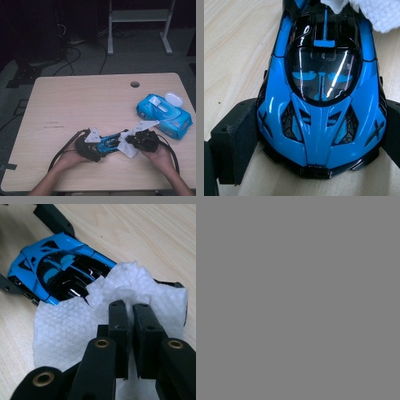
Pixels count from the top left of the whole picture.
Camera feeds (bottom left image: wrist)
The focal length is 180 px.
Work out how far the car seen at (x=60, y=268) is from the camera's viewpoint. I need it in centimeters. I'd say 14.7 cm.
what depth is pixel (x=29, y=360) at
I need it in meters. Depth: 0.135 m.
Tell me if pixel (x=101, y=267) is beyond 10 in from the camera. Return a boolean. false
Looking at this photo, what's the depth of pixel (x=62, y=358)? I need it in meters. I'd estimate 0.091 m.
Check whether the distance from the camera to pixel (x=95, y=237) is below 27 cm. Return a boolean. true
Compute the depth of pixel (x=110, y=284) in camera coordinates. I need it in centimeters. Depth: 11.6 cm.
